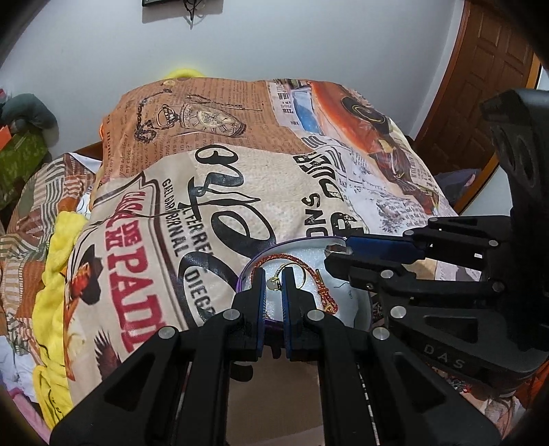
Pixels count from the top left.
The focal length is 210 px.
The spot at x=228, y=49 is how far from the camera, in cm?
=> 83.9
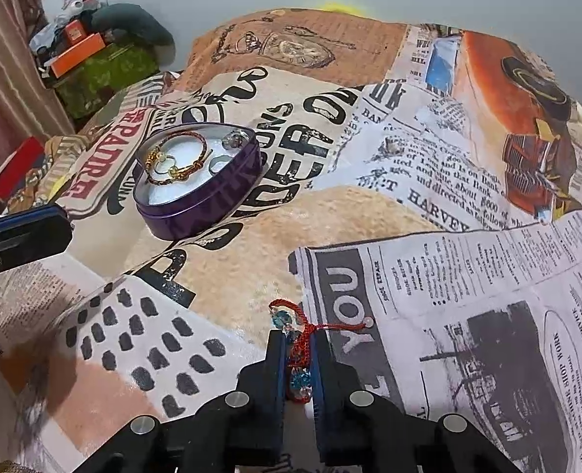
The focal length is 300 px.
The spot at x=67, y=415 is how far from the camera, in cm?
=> 9.1
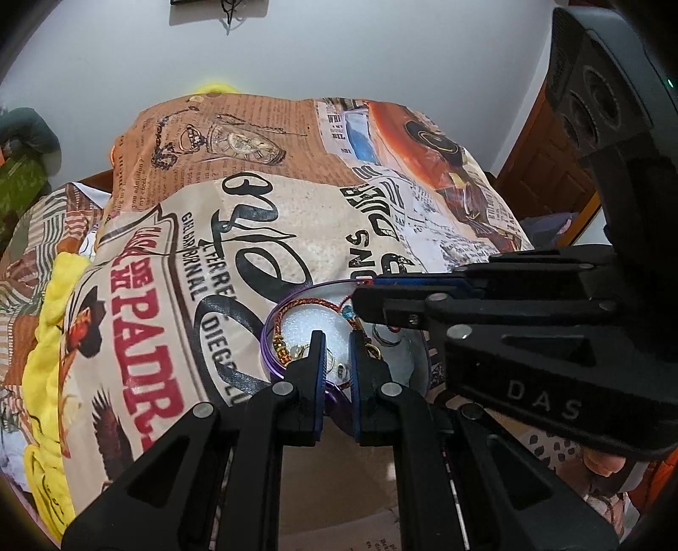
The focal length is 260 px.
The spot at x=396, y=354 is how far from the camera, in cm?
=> 15.7
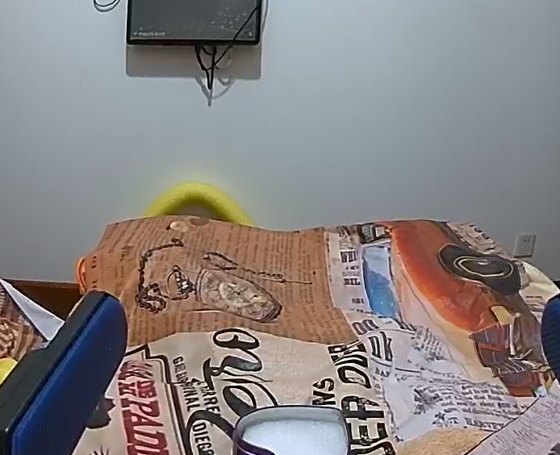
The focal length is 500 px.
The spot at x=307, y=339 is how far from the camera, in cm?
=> 62.9
